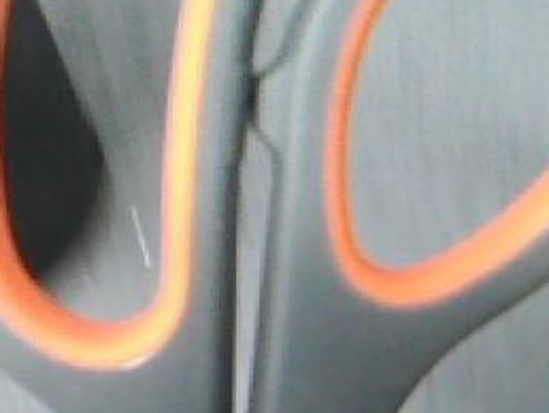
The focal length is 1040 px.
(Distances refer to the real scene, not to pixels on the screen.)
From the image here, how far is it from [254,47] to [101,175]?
0.645ft

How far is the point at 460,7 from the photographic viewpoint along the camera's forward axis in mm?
318

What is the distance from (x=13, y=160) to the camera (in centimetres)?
24.5

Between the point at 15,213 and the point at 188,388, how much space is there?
159 mm

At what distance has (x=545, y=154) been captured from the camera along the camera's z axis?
0.969ft

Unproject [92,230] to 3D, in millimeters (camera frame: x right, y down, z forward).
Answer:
(-51, 7, 289)

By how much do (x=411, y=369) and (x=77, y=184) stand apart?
182mm

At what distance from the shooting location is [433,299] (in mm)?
114

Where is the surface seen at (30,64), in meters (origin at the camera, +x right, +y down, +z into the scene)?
(-0.054, -0.032, 0.233)

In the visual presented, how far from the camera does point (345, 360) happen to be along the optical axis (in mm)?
111

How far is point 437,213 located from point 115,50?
0.359 feet

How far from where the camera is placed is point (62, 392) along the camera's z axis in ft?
0.358

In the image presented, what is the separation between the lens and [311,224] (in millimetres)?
107

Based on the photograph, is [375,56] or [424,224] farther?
[375,56]

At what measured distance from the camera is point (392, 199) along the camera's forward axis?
0.957 ft

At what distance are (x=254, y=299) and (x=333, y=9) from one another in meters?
0.173

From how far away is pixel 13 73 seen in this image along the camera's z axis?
8.88 inches

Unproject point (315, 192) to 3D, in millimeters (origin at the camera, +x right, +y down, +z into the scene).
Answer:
(4, -1, 107)
